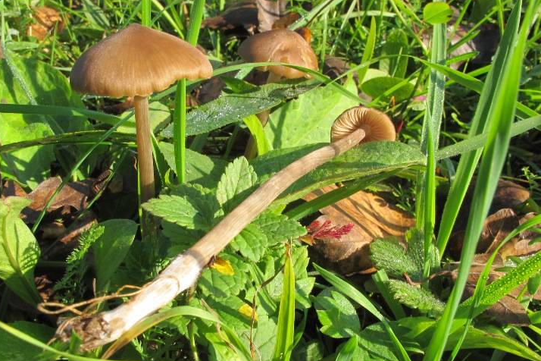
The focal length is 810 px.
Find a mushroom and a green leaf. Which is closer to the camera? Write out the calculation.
Mushroom: pixel (214, 240), depth ~ 18.0 cm
Green leaf: pixel (338, 165), depth ~ 22.0 cm
Depths: 18.0 < 22.0
Closer to the camera: mushroom
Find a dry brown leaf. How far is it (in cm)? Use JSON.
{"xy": [363, 230], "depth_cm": 23.4}
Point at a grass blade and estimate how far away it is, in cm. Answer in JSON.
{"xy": [285, 318], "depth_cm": 18.5}
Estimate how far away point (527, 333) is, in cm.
20.7
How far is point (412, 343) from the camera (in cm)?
19.8
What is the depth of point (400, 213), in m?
0.25
